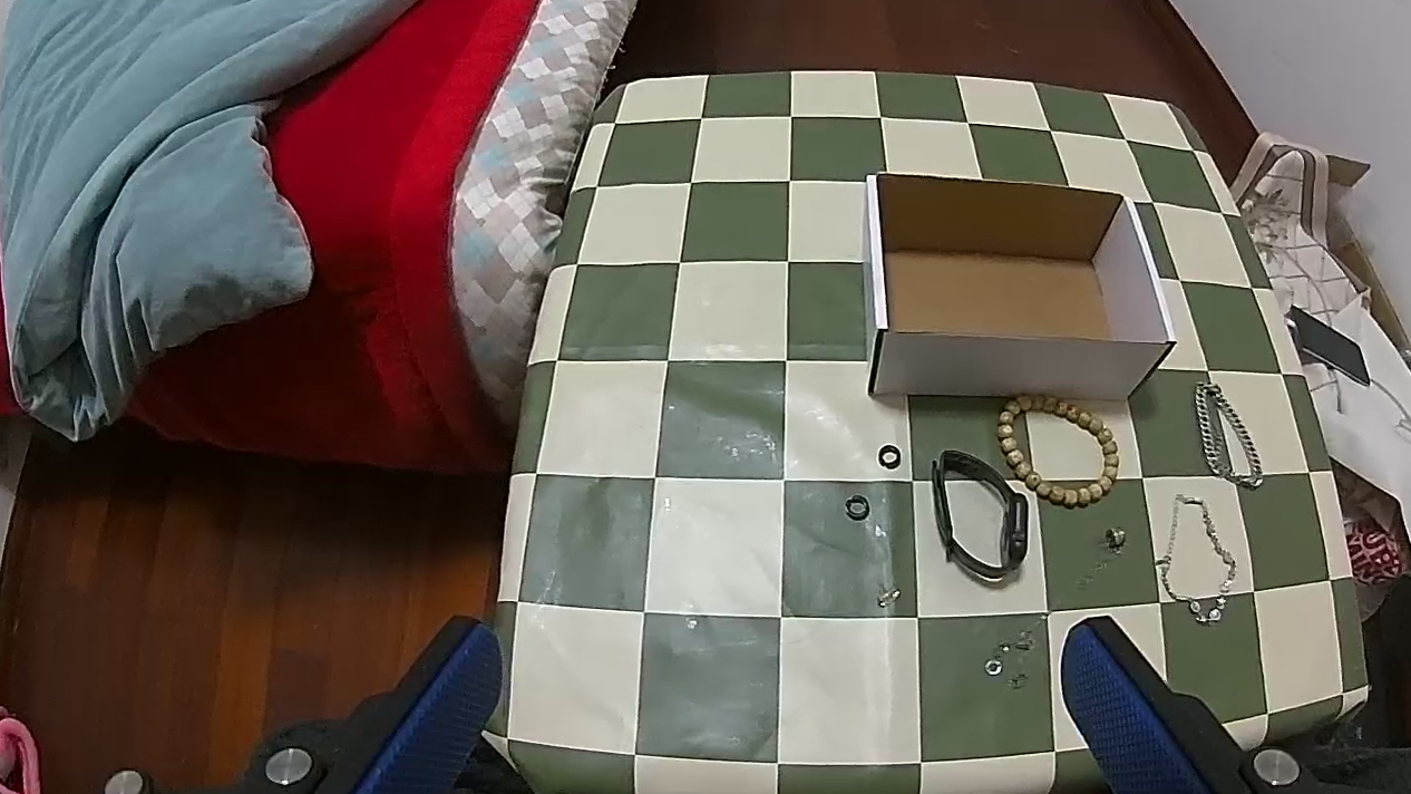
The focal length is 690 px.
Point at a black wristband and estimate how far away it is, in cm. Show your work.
Location: (954, 462)
Edges: (935, 516), (1027, 516)
Apparent size = 1027 − 935 = 92 px
Actual size ≈ 5.2 cm
Distance from the camera = focal length × actual size ÷ apparent size = 690 × 5.2 ÷ 92 = 39.0 cm
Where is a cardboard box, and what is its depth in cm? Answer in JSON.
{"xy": [992, 286], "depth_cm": 45.1}
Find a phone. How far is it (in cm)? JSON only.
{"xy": [1314, 336], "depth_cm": 70.1}
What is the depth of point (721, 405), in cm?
41.8
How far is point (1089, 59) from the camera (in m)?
1.272
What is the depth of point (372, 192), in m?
0.450
